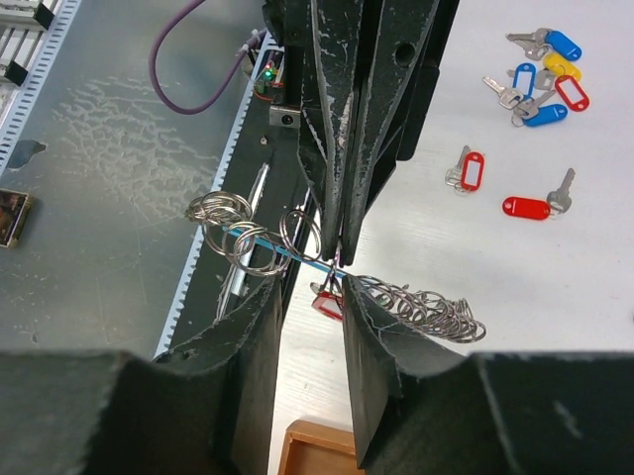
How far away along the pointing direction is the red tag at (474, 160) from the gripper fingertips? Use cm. 27
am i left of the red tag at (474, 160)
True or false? true
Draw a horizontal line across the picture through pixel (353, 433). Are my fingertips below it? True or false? false
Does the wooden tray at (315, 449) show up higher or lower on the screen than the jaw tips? lower
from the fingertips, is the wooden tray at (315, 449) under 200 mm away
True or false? false
